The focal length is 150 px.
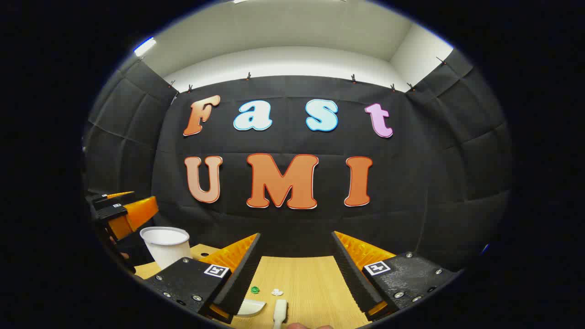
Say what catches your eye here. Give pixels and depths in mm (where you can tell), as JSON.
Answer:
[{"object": "green scrap", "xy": [255, 289]}, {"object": "white handle", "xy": [279, 313]}, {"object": "white scrap", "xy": [277, 292]}, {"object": "wooden desktop", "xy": [311, 278], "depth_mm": 468}, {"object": "white ribbed bin", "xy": [167, 246]}]

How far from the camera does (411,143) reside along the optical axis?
74.9cm

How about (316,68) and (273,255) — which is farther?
(316,68)

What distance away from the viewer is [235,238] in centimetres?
66.3

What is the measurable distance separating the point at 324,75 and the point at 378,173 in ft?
2.930

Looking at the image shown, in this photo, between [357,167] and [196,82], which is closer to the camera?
[357,167]

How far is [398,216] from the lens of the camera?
68.8 cm

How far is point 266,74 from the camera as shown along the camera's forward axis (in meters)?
0.899

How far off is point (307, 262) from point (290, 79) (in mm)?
1298

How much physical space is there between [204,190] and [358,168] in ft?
2.739

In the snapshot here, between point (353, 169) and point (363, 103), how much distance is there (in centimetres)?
53.2

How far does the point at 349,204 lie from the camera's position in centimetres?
69.6

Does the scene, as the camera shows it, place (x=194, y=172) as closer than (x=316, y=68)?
Yes

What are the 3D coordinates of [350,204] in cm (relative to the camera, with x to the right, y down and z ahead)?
(29.7, 21.7, 69.6)

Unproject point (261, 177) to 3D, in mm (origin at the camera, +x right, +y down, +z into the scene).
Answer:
(-154, 49, 695)

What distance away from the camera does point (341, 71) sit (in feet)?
2.974

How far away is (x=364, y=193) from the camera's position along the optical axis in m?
0.703

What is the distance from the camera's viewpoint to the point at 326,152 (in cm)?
72.5
